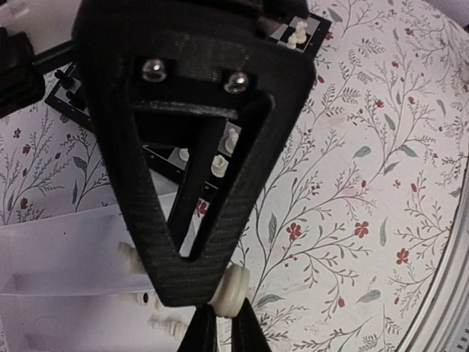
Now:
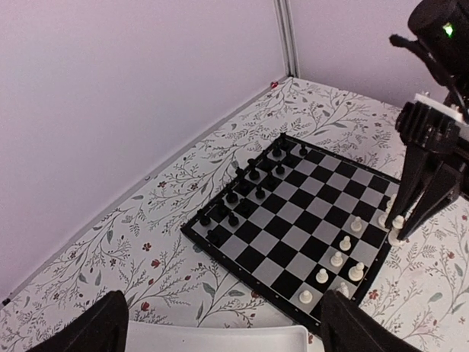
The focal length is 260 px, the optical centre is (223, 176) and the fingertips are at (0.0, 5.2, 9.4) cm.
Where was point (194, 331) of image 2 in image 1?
[73, 219]
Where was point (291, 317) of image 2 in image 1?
[173, 181]
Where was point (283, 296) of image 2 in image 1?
[160, 155]
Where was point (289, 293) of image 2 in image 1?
[167, 152]
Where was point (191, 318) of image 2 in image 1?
[67, 204]
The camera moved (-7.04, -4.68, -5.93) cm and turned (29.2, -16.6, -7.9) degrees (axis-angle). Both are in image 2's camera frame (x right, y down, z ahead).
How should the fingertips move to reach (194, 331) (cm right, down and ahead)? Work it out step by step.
Match in image 1: (73, 219)
Lens distortion: too large to triangulate
Depth by eye ≈ 30.2 cm
Right of the camera ≈ -3.8 cm
Down from the camera ≈ 20.6 cm
Offset = (right, down, depth) - fingertips = (-3.8, 20.6, 30.2) - (0.0, 5.2, 9.4) = (-3.8, 15.4, 20.8) cm
Is that point where the fingertips would close? no
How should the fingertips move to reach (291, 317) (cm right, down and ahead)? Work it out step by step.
Match in image 1: (173, 181)
Lens distortion: too large to triangulate
Depth by eye ≈ 27.6 cm
Right of the camera ≈ 8.3 cm
Down from the camera ≈ 17.1 cm
Offset = (right, down, depth) - fingertips = (8.3, 17.1, 27.6) - (0.0, 5.2, 9.4) = (8.3, 11.9, 18.2) cm
Is that point where the fingertips would close? no
